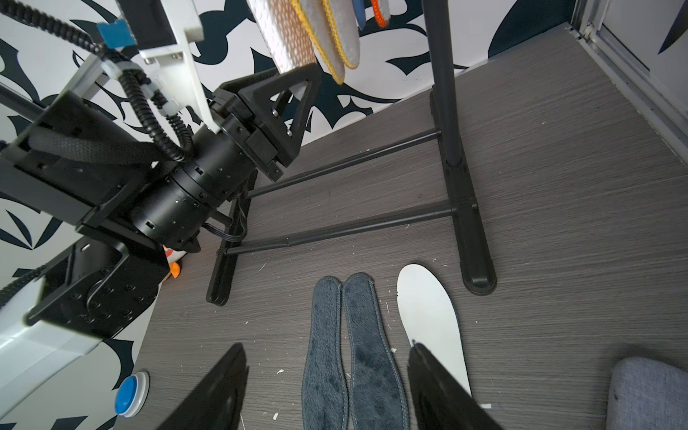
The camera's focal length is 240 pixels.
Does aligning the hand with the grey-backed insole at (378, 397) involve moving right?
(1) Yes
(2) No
(1) Yes
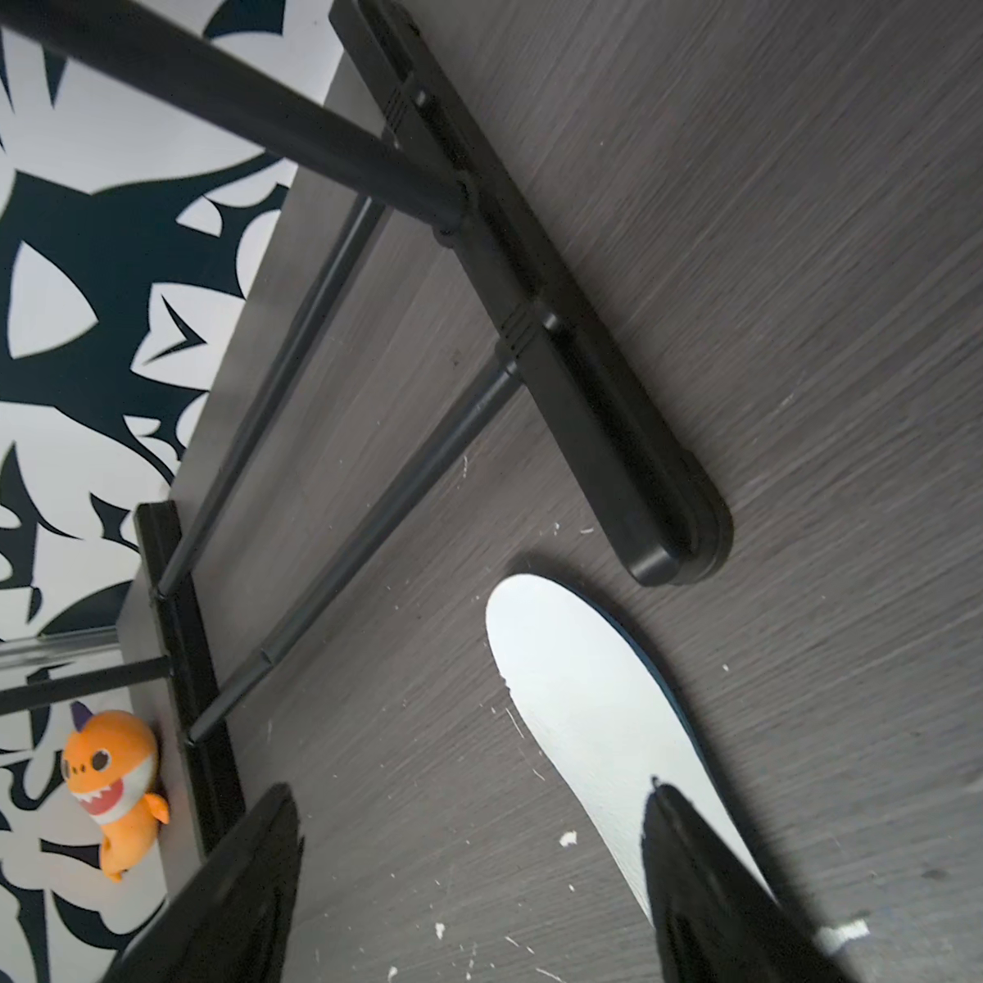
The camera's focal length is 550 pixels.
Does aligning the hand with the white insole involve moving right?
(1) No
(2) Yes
(2) Yes
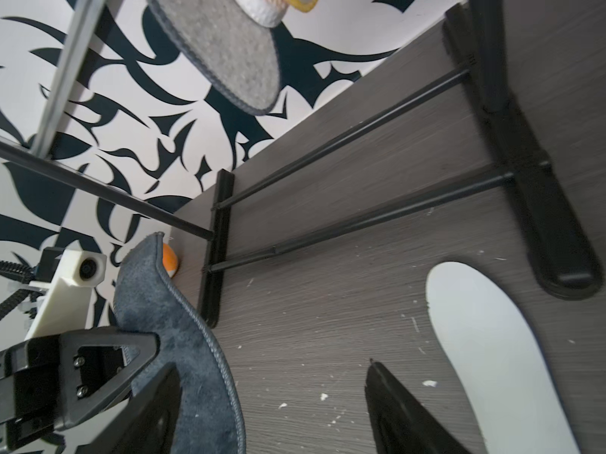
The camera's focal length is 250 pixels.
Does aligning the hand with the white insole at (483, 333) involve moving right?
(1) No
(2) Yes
(2) Yes
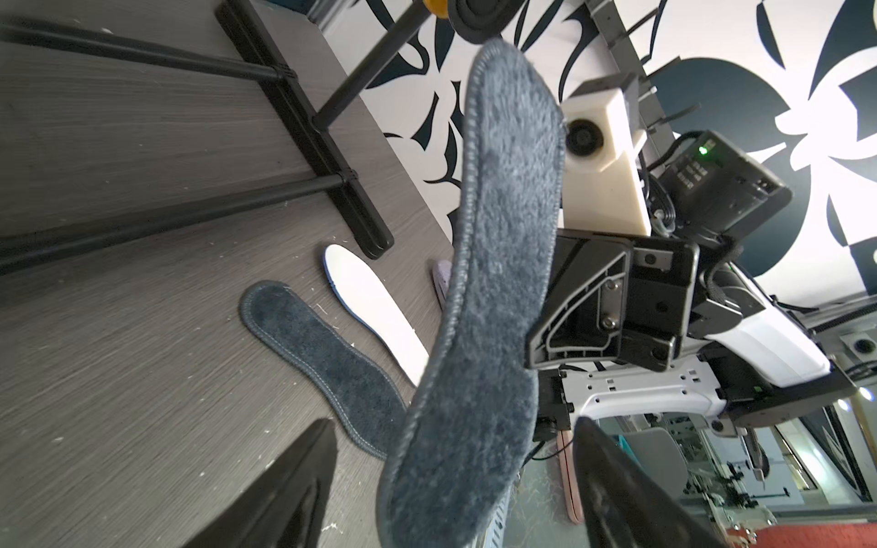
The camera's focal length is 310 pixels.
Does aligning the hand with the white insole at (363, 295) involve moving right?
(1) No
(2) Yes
(1) No
